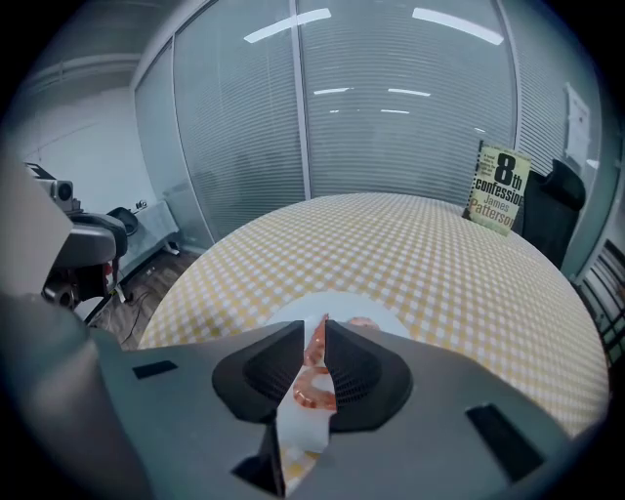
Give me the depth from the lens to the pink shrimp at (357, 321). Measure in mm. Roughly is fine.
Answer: 141 mm.
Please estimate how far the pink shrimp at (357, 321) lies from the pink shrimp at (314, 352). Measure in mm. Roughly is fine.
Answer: 53 mm.
